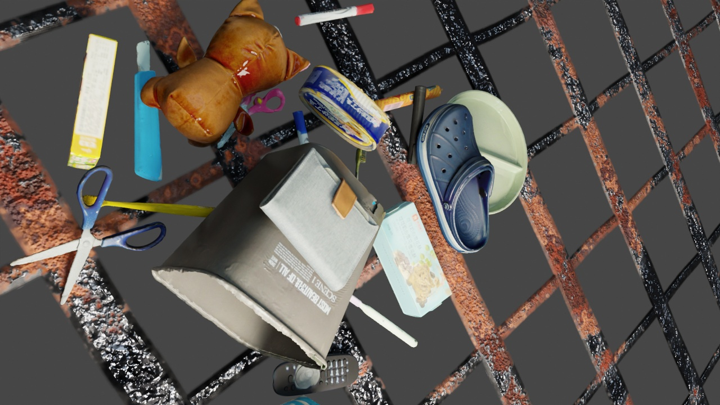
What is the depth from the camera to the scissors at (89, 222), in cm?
61.0
